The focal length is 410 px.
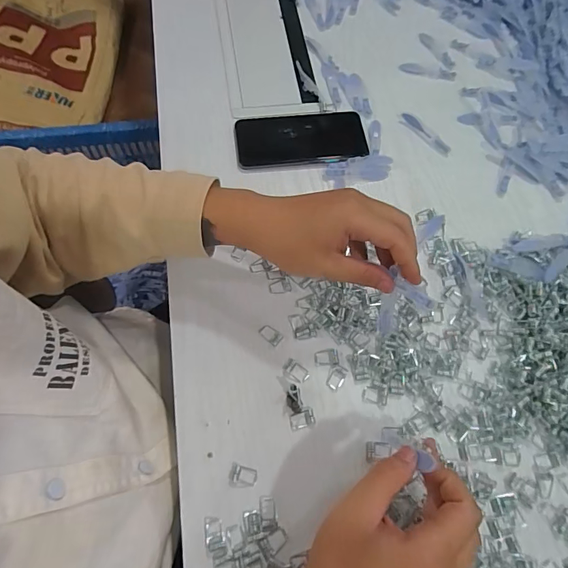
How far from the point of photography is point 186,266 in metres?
0.449

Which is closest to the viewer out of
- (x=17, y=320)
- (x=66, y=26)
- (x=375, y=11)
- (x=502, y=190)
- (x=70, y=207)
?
(x=17, y=320)

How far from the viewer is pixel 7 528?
27.9cm

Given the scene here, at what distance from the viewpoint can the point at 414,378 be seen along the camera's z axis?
1.334ft

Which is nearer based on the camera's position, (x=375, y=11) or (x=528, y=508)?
(x=528, y=508)

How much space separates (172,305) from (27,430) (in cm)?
16.8

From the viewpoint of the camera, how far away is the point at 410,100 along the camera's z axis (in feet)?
1.845

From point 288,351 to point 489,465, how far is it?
0.213 metres

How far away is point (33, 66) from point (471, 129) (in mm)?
1666

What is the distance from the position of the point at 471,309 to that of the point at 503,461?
14.9 centimetres

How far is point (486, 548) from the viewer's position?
0.356 m

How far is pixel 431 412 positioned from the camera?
0.397 m

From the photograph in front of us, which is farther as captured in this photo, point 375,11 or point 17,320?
point 375,11

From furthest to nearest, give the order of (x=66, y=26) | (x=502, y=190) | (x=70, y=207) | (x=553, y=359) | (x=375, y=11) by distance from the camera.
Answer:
(x=66, y=26) → (x=375, y=11) → (x=502, y=190) → (x=553, y=359) → (x=70, y=207)

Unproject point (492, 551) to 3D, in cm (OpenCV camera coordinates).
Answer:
(17.9, 22.9, 35.4)

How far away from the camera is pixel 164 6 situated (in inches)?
26.94

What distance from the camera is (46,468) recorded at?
0.317 metres

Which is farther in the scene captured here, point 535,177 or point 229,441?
point 535,177

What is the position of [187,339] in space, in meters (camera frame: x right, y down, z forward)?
(-0.098, 0.056, 0.420)

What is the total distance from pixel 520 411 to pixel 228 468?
0.916ft

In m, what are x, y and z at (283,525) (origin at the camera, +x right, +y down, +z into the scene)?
(-0.001, 0.207, 0.355)

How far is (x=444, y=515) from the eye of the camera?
0.269 meters

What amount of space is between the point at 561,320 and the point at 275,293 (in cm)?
29.3
